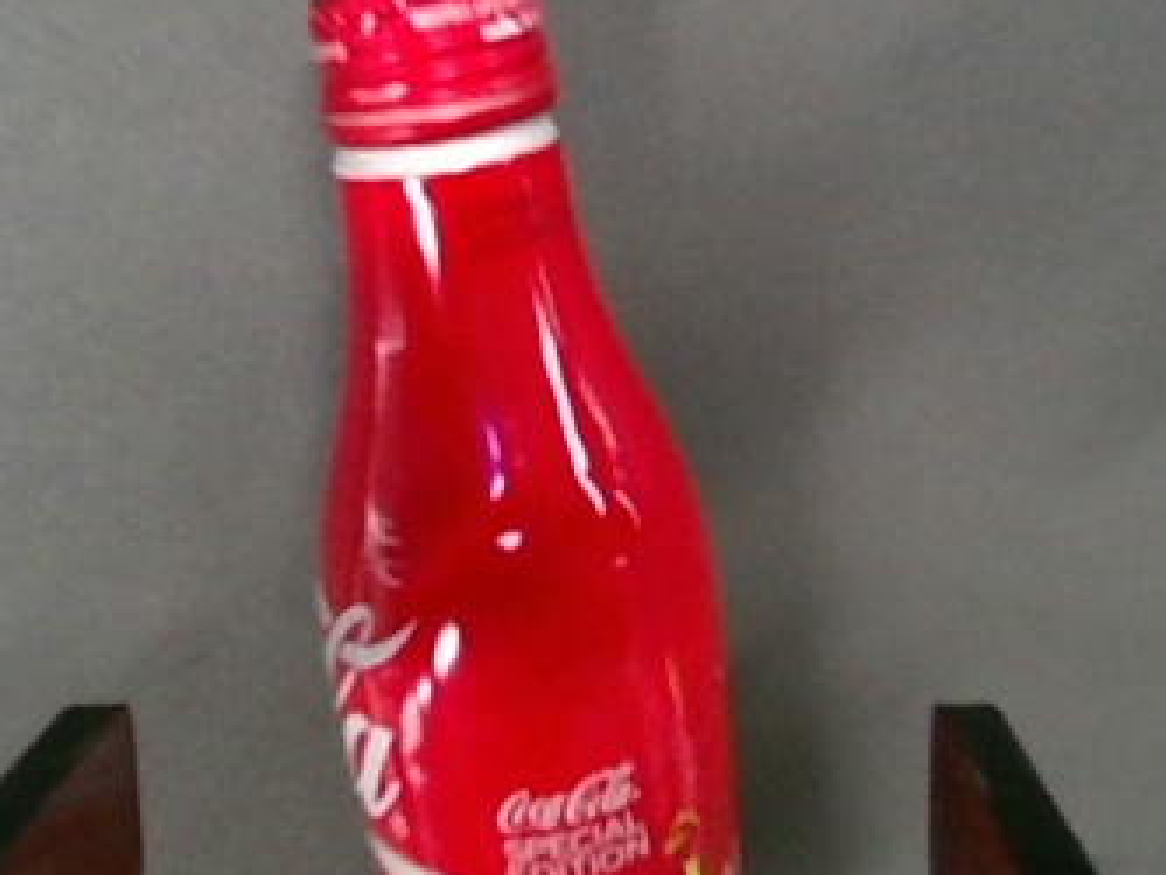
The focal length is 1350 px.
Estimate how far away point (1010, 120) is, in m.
0.19
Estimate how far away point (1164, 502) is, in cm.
20.5
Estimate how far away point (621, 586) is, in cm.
15.3
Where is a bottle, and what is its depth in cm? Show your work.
Pixel: (512, 579)
Opposite edges: (320, 568), (703, 523)
Apparent span = √((703 - 320)² + (568 - 523)²) = 386 px
Real span ≈ 4.6 cm
Depth = focal length · real span / apparent span = 1350 · 4.6 / 386 = 16.1 cm
